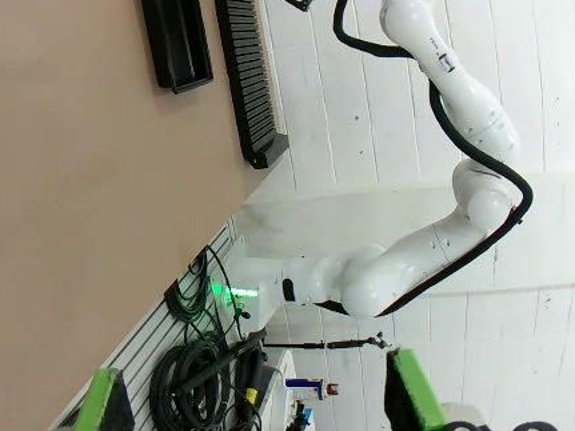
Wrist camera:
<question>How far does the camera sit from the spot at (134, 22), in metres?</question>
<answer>~0.57 metres</answer>
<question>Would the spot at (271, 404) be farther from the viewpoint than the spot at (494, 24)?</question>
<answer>no</answer>
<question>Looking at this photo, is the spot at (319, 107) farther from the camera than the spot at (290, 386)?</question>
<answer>yes</answer>
